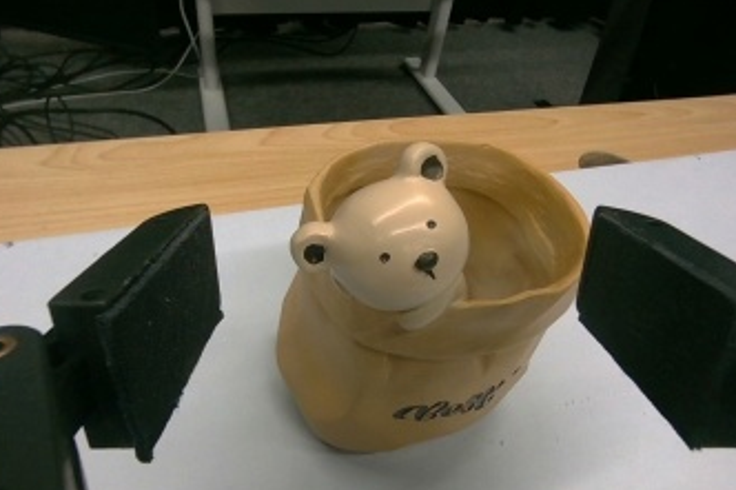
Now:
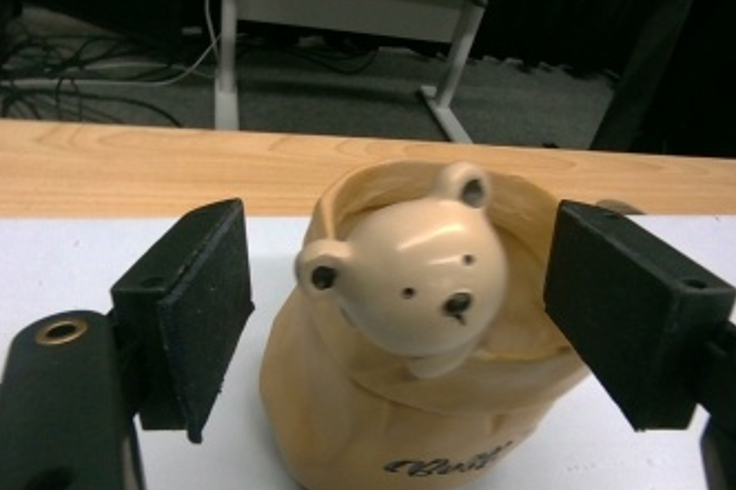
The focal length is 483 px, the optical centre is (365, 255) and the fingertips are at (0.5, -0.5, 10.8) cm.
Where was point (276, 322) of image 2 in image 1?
[285, 301]
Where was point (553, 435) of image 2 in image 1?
[546, 373]
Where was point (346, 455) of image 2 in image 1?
[359, 408]
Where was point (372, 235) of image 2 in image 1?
[351, 213]
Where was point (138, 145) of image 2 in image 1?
[136, 156]
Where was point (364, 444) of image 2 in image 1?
[372, 396]
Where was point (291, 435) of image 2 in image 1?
[310, 398]
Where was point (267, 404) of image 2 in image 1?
[286, 376]
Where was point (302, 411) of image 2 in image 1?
[316, 375]
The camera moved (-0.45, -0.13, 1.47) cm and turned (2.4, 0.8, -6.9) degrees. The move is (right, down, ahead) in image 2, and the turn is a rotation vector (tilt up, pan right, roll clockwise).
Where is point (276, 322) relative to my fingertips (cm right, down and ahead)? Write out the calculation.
Match in image 1: (285, 301)
Lens distortion: small, but the shift is too small to rely on once the turn is undone
Depth by eye ≈ 13.4 cm
Right of the camera = (x - centre x) · depth / focal length = (276 - 365) · 13.4 / 483 = -2.5 cm
Down from the camera = (y - centre y) · depth / focal length = (322 - 255) · 13.4 / 483 = 1.9 cm
Offset = (right, down, depth) - fingertips = (-2.5, 1.9, 13.4) - (0.5, -0.5, 10.8) = (-3.0, 2.4, 2.6) cm
Would the fingertips close on that exact spot? no
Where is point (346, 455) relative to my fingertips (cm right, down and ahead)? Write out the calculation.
Match in image 1: (359, 408)
Lens distortion: small
With the camera's turn undone = (359, 408) rotated by (-2.4, -0.8, 6.9) degrees = (332, 428)
Parallax in y = 428 - 455 = -27 px
Pixels from centre = 428 - 255 = 173 px
Depth = (focal length · move down - pixels from centre · move ahead) / parallax = (483 · (-0.13) - 173 · 1.47) / (-27) = (-62.79 - 254.31) / (-27) = -317.1 / (-27) = 11.7 cm
Right of the camera = (x - centre x) · depth / focal length = (346 - 365) · 11.7 / 483 = -0.5 cm
Down from the camera = (y - centre y) · depth / focal length = (455 - 255) · 11.7 / 483 = 4.8 cm
Offset = (right, down, depth) - fingertips = (-0.5, 4.8, 11.7) - (0.5, -0.5, 10.8) = (-1.0, 5.3, 0.9) cm
Would the fingertips close on that exact spot? no
